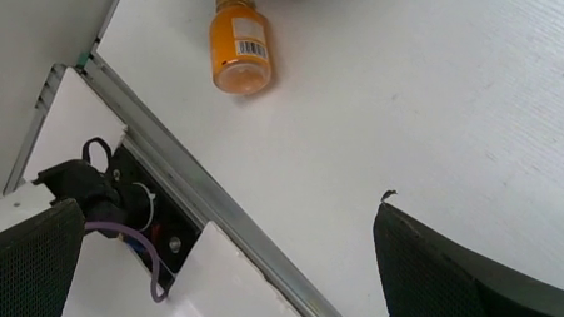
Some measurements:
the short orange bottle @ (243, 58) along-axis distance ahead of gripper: 31.2 cm
